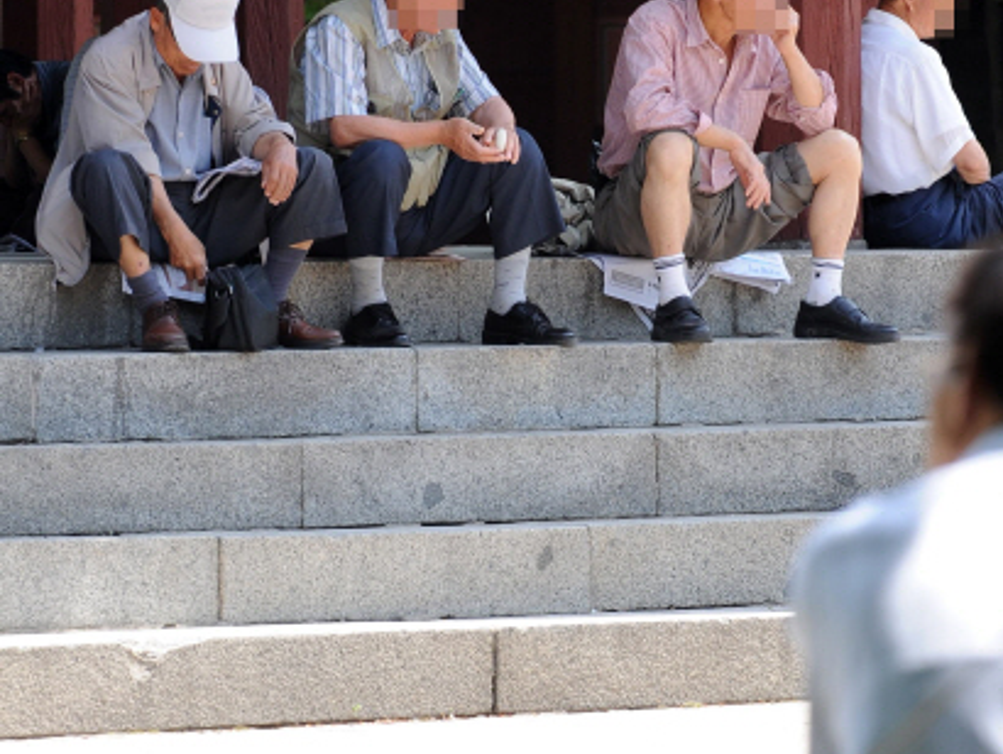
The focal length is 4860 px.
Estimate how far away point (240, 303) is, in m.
15.63
